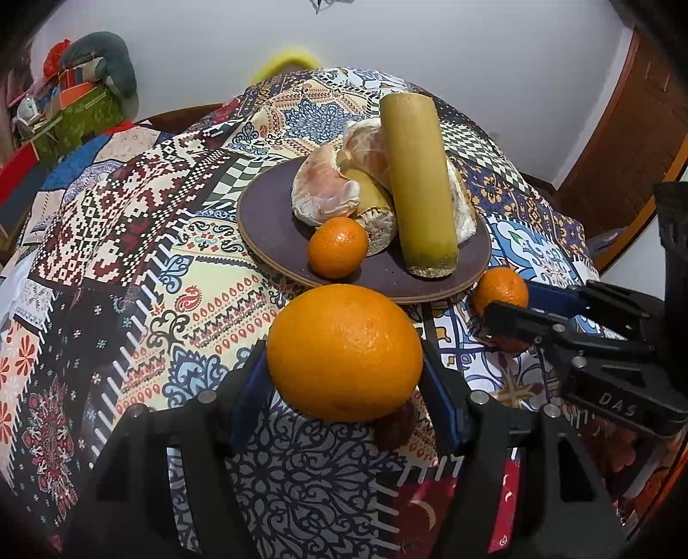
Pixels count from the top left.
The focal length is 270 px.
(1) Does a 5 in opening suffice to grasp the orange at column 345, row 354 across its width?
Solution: Yep.
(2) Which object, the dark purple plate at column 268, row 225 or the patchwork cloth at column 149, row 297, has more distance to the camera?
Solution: The dark purple plate.
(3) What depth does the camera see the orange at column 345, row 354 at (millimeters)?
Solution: 81 mm.
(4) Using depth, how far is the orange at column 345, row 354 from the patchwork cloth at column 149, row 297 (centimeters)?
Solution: 12.2 cm.
